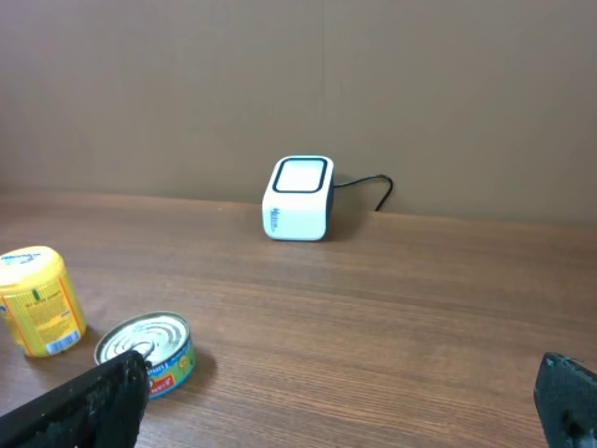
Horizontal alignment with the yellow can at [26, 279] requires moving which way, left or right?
Going by the photo, left.
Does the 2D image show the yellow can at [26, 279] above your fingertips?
Yes.
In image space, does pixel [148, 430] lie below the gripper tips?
Yes.
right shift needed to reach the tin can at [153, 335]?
no
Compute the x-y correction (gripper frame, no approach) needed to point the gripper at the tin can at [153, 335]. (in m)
To center the tin can at [153, 335] on the tool axis, the gripper moves 0.161 m to the left and 0.157 m down.
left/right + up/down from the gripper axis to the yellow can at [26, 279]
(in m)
Move 0.267 m to the left and 0.112 m down.
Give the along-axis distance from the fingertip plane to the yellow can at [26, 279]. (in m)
The yellow can at [26, 279] is 0.212 m ahead.
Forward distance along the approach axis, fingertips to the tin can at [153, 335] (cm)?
Approximately 19.7 cm.
